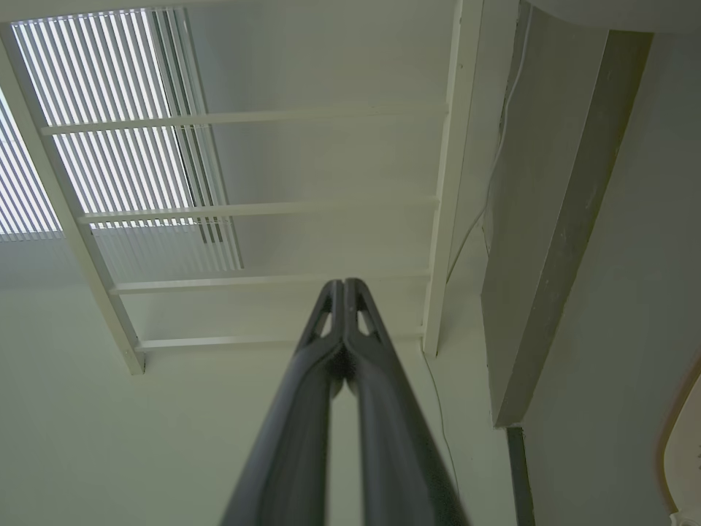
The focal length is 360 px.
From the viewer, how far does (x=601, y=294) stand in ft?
2.216

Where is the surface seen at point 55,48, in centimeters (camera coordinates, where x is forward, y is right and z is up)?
(69.2, -61.8, 45.1)

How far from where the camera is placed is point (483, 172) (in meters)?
0.974

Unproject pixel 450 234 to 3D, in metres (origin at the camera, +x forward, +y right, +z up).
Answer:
(0.834, 0.228, 0.065)

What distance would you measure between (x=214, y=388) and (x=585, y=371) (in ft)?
2.979

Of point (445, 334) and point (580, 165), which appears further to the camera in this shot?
point (445, 334)

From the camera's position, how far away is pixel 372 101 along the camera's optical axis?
89.4 centimetres

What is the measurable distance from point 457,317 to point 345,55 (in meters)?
0.758

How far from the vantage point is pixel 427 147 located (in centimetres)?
96.2

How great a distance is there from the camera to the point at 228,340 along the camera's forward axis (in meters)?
1.008

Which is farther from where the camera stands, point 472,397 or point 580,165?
point 472,397

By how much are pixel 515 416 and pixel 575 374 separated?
28.7 centimetres

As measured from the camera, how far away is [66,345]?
3.349 feet

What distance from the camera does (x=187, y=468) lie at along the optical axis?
3.069 ft

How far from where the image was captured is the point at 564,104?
24.98 inches

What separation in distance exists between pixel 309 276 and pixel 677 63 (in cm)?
75.6

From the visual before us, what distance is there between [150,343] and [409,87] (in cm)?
98.8

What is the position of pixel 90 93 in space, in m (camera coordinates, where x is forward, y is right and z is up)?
(0.745, -0.574, 0.377)

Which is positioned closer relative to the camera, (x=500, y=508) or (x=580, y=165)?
(x=580, y=165)

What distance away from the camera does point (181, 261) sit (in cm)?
108.6

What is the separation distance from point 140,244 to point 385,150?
772mm
